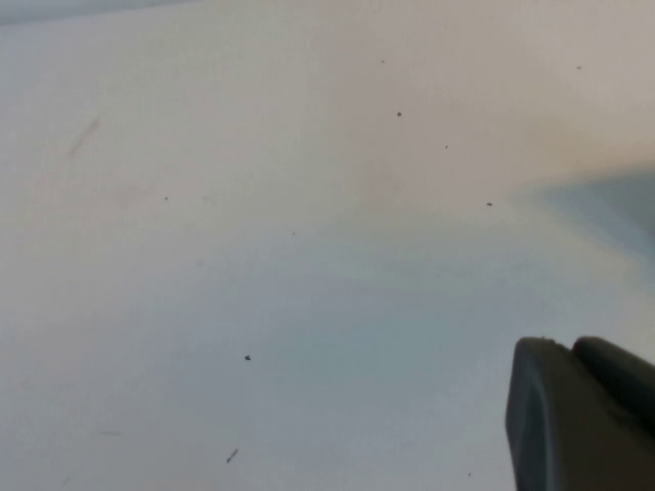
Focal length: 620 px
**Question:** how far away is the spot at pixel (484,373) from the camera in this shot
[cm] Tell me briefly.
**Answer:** In camera coordinates, the spot at pixel (484,373) has a depth of 28.1 cm.

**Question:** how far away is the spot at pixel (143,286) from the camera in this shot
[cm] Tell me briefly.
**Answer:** In camera coordinates, the spot at pixel (143,286) has a depth of 34.6 cm.

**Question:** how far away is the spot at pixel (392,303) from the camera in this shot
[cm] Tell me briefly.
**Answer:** In camera coordinates, the spot at pixel (392,303) has a depth of 31.5 cm.

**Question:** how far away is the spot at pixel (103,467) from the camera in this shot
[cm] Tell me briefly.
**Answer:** In camera coordinates, the spot at pixel (103,467) has a depth of 27.5 cm.

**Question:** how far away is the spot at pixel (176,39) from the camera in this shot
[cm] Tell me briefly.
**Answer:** In camera coordinates, the spot at pixel (176,39) has a depth of 55.4 cm.

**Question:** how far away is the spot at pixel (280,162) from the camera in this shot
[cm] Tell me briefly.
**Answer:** In camera coordinates, the spot at pixel (280,162) has a depth of 40.8 cm.

